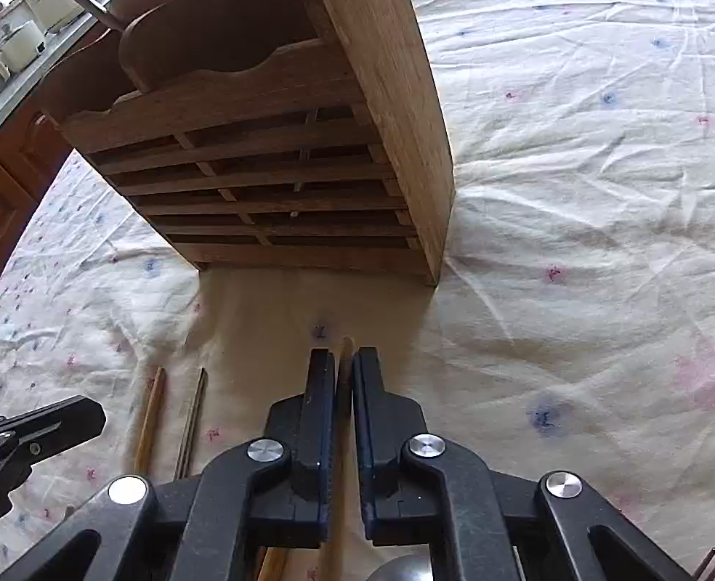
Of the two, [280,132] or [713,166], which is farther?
[713,166]

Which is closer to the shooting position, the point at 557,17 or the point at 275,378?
the point at 275,378

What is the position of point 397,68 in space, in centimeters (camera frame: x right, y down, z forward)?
(1.4, -7.1, 13.2)

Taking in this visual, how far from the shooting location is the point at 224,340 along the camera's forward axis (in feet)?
0.692

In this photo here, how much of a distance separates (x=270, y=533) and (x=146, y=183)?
0.165 m

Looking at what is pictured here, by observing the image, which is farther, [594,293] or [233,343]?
[233,343]

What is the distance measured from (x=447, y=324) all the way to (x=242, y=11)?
15.0cm

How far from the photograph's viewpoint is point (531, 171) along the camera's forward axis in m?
0.202

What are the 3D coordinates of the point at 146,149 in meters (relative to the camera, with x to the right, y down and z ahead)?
(-0.086, -0.056, 0.162)

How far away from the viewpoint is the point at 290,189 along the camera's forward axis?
16.3 cm

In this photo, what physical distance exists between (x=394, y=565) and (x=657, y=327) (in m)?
0.128

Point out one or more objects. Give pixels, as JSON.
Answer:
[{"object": "wooden chopstick", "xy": [345, 354]}]

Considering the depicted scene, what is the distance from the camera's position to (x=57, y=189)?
40.4 cm

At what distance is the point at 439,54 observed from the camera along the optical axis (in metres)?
0.279

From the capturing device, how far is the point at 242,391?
0.632 ft

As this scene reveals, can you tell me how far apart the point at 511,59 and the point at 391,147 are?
183 mm

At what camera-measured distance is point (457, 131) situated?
23.3 cm

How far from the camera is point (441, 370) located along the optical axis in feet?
0.553
